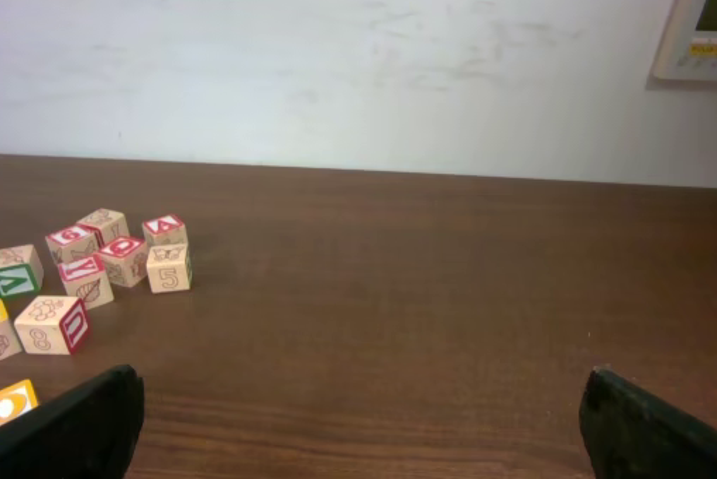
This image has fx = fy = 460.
Q: What is the fingertip distance to the lone yellow block at x=2, y=407? Report lengths in centimeters. Leave out the unit.
A: 26.7
Q: Moving forward 10 centimeters along where it's aimed, does the hand stay short of the red-framed beige block at x=55, y=325? Answer yes or no.
A: yes
Q: Tell me the sideways offset of the red-framed beige block at x=55, y=325 relative to the end effector. Report lengths in centimeters. Leave out the unit. Count right as positive.
A: -21.3
